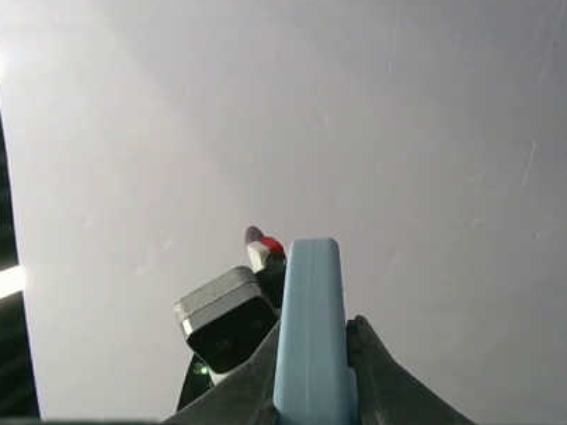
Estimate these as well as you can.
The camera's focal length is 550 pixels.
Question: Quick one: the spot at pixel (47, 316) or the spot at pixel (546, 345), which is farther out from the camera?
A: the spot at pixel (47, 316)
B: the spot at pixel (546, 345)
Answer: A: the spot at pixel (47, 316)

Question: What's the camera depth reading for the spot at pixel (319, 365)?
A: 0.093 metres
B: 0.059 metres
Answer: A: 0.093 metres

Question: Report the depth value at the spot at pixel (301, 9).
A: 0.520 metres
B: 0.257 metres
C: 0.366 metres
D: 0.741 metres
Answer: D: 0.741 metres

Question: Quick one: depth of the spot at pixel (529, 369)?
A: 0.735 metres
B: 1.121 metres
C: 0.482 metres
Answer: A: 0.735 metres

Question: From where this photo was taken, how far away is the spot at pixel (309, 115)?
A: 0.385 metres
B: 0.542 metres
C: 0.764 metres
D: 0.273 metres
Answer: C: 0.764 metres

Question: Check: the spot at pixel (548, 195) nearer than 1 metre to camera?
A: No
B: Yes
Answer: B: Yes

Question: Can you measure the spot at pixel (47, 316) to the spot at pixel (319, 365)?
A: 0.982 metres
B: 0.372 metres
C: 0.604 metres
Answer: A: 0.982 metres

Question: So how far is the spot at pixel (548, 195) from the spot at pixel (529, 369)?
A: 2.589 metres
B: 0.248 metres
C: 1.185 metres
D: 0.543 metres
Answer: B: 0.248 metres

